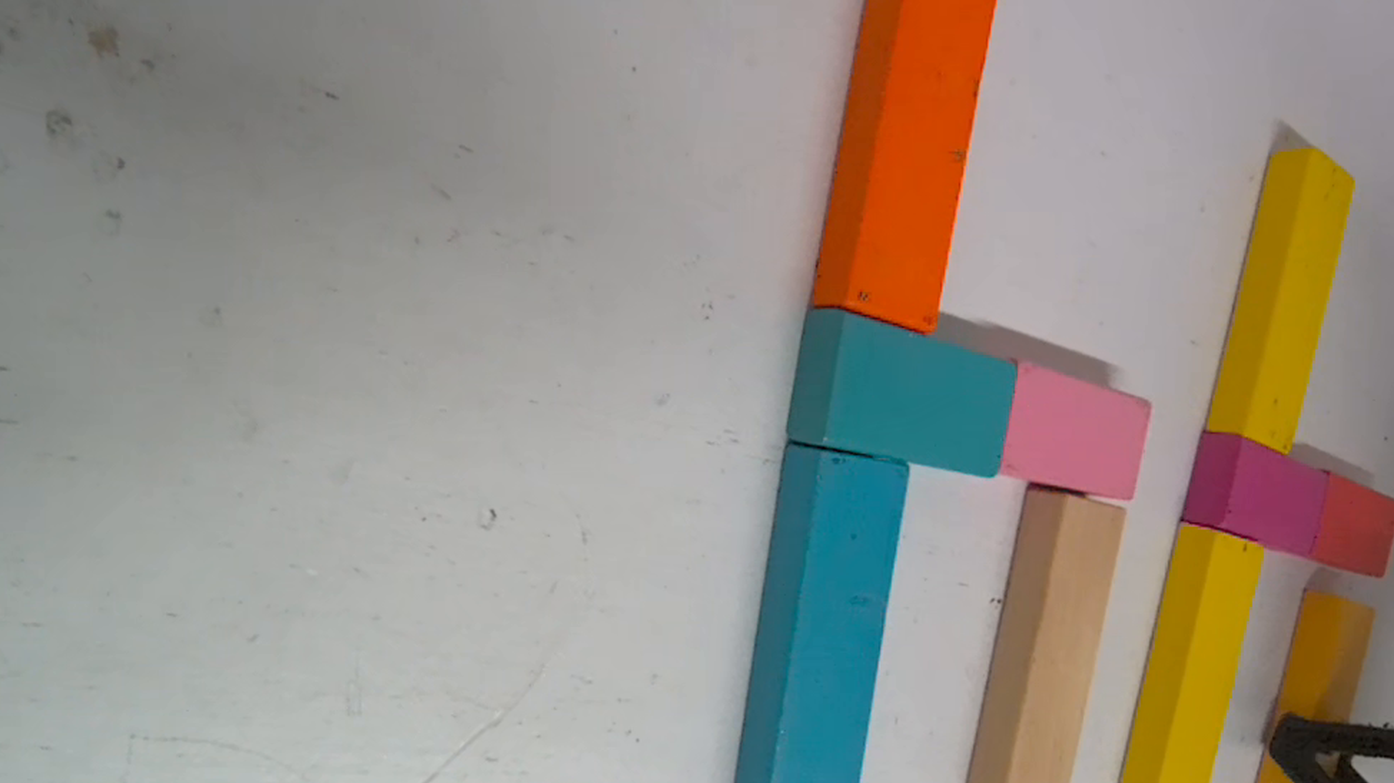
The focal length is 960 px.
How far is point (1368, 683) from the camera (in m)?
0.414
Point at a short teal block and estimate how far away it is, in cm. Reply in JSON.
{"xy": [908, 398], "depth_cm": 23.1}
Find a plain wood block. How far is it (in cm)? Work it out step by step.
Location: (1069, 530)
Opposite edges: (994, 647), (1095, 668)
Span in pixels = √((1095 − 994)² + (668 − 647)²) = 103 px
Physical span ≈ 3.1 cm
Distance from the camera = focal length × physical span / span in pixels = 960 × 3.1 / 103 = 28.9 cm
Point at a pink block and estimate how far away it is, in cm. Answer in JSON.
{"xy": [1079, 428], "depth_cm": 26.6}
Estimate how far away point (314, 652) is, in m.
0.180
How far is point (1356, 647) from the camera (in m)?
0.384
